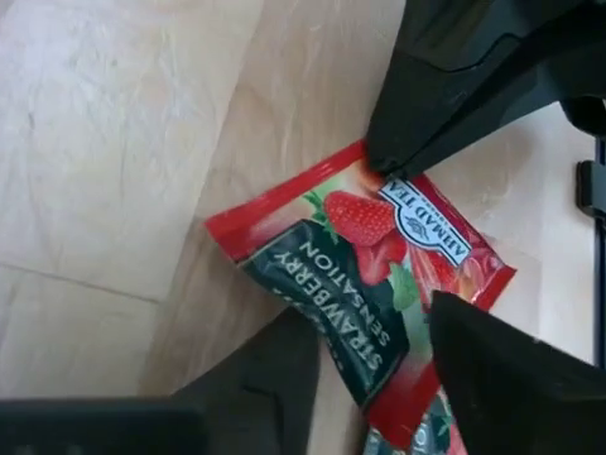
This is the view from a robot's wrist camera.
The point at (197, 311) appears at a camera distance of 9.5 centimetres.
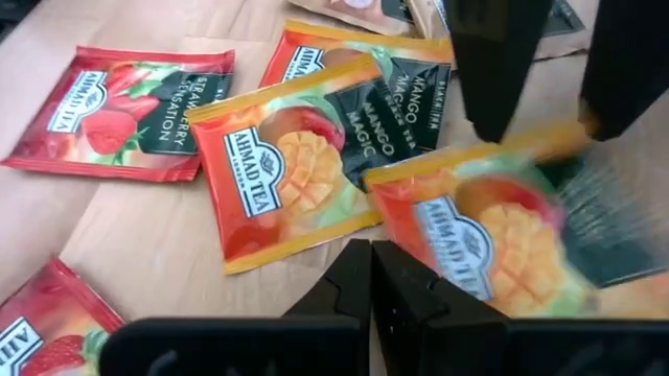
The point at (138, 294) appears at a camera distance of 12.8 centimetres.
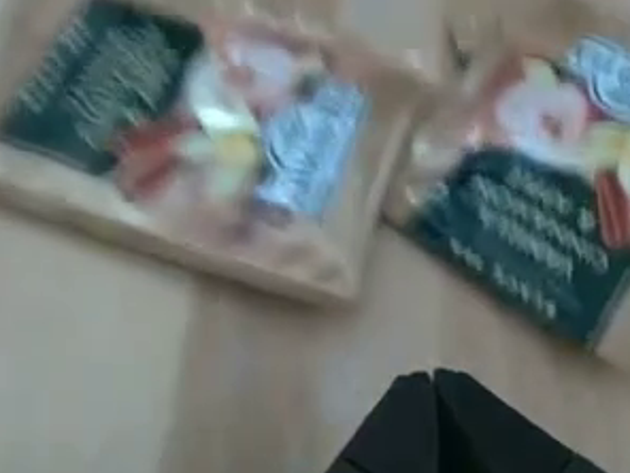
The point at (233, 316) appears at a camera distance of 12.5 centimetres.
